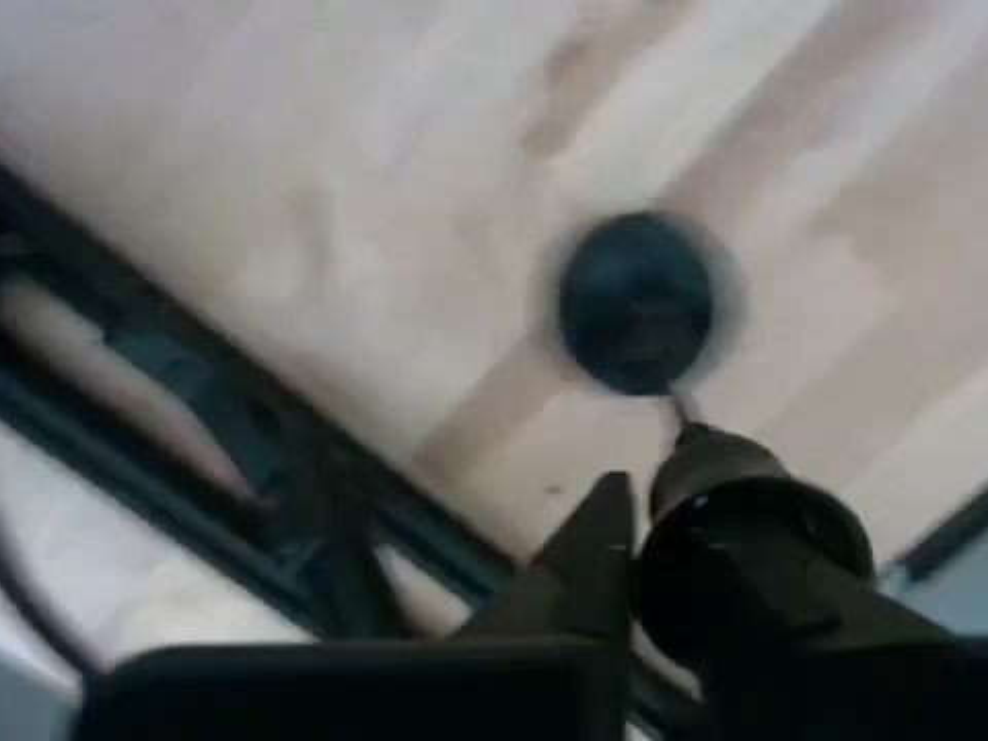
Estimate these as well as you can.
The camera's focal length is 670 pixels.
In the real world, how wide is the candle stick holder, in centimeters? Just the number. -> 5.8
